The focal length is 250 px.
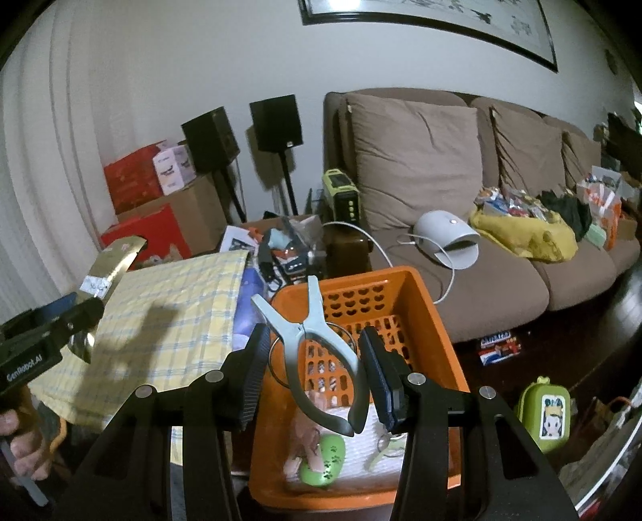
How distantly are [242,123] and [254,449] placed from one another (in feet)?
3.839

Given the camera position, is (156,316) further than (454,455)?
Yes

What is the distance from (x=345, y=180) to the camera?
548 millimetres

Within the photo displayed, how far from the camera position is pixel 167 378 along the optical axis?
25.6 centimetres

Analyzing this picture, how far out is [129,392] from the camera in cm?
23.4

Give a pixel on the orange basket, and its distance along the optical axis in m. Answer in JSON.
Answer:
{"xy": [424, 314], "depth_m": 0.324}

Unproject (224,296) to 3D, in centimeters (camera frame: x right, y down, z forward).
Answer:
(-14.4, 4.9, 37.4)

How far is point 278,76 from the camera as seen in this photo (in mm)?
848

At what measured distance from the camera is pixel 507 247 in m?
0.626

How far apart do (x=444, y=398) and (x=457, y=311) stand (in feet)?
1.758

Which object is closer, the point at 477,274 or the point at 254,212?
the point at 477,274

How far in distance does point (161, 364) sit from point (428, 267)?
638 mm

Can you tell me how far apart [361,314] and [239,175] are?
97.1 cm

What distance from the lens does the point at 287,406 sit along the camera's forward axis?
0.288m

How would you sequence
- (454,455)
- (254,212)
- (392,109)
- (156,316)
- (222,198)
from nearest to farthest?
(454,455), (156,316), (392,109), (222,198), (254,212)

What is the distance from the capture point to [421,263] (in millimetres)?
639

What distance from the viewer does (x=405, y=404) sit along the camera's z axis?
67 mm

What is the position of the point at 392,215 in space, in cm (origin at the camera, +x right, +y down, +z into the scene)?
(26.0, -16.9, 78.8)

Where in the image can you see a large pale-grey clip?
(317, 341)
